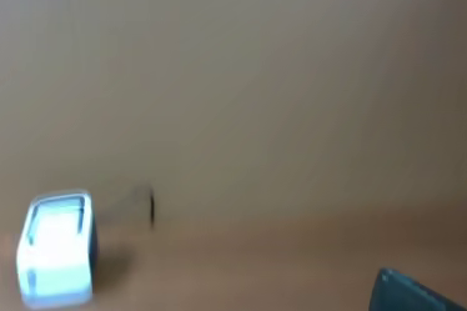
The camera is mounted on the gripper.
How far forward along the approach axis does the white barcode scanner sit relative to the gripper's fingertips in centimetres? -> 32.0 cm
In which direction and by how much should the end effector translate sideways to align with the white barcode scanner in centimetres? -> Left by 14.5 cm
